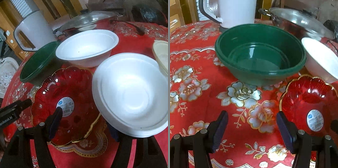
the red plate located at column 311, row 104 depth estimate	16.9 cm.
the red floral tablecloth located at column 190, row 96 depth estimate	15.9 cm.
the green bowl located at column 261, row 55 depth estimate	23.3 cm.
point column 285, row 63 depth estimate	21.6 cm.
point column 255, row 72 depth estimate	12.1 cm.
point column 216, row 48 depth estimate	14.4 cm.
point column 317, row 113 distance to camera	15.8 cm.
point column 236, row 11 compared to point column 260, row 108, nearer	Point column 260, row 108.
